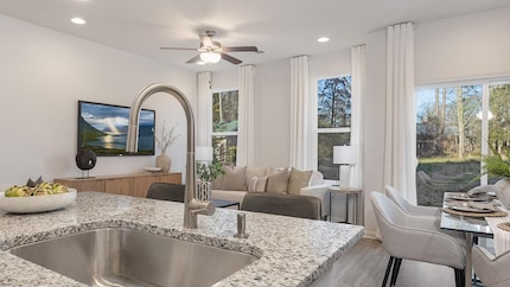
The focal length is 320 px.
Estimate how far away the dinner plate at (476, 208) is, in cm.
216.6
